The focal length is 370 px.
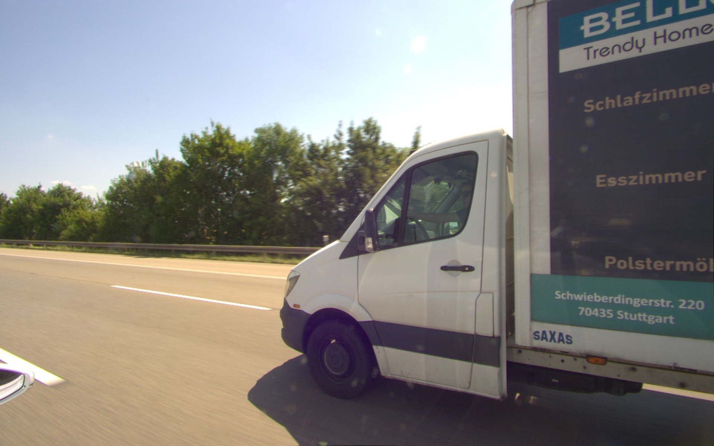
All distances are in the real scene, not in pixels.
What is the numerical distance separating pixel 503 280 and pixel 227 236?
24.0 meters

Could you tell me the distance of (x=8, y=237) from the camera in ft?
149

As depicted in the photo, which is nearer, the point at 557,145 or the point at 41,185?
the point at 557,145

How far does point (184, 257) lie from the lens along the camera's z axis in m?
21.7

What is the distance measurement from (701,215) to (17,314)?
958 cm

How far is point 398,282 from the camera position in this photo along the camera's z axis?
9.93 feet

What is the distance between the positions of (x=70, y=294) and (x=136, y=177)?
1068 inches

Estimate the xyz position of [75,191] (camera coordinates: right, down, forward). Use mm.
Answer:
(-31424, -4090, 40709)

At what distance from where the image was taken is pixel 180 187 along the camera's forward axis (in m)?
26.4

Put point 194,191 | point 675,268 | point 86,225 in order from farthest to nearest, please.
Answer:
point 86,225
point 194,191
point 675,268

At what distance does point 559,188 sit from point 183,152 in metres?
28.6

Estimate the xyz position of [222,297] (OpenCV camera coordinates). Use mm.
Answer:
(-3124, 1509, 8478)

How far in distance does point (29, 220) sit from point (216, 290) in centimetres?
4840

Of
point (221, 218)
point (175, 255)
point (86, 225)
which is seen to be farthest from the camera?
point (86, 225)

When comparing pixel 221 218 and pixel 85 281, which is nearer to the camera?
pixel 85 281

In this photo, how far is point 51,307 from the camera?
24.1ft

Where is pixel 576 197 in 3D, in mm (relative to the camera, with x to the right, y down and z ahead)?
(1396, -199, 2328)

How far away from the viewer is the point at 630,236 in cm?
211

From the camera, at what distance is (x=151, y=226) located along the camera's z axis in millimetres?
27190

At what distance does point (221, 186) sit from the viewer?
2756 centimetres

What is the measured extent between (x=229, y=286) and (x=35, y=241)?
36.8 metres

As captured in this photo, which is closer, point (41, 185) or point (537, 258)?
point (537, 258)

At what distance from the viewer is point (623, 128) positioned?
214 centimetres
